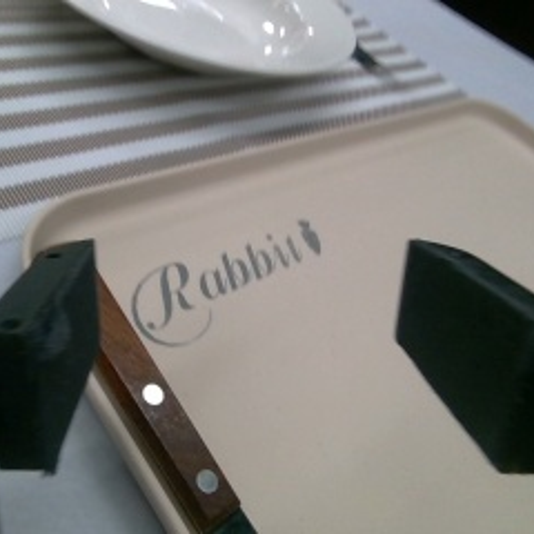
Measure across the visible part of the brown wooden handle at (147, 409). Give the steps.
Physical size ~ 1.5 cm
Edges: (127, 422), (172, 393)
Apparent size = sqrt((172 - 127)**2 + (422 - 393)**2) = 54 px
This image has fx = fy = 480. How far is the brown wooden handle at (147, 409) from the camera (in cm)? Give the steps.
Depth = focal length * physical size / apparent size = 480 * 1.5 / 54 = 13.3 cm
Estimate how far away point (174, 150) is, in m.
0.239
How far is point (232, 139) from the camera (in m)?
0.259
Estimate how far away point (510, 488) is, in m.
0.165
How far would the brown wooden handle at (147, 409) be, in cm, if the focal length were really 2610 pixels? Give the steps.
Depth = focal length * physical size / apparent size = 2610 * 1.5 / 54 = 72.5 cm
